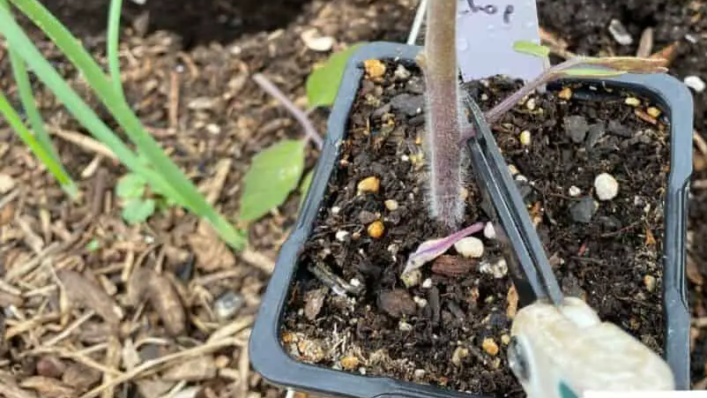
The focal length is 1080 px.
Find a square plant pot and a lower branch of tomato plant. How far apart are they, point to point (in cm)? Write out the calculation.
Square plant pot: pixel (628, 204), depth ≈ 24.7 cm
Lower branch of tomato plant: pixel (569, 71), depth ≈ 21.1 cm
Gap in the image plane ≈ 3.3 cm
Depth gap = 24.7 - 21.1 = 3.6 cm
Straight-line distance = √(gap in the image plane² + depth gap²) = √(3.3² + 3.6²) = 4.9 cm
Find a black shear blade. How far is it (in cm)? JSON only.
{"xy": [511, 218], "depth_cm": 21.6}
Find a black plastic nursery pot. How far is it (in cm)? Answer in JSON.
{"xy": [673, 195], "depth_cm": 24.3}
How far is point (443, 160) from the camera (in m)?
0.229
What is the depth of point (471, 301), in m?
0.234
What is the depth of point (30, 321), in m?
0.301
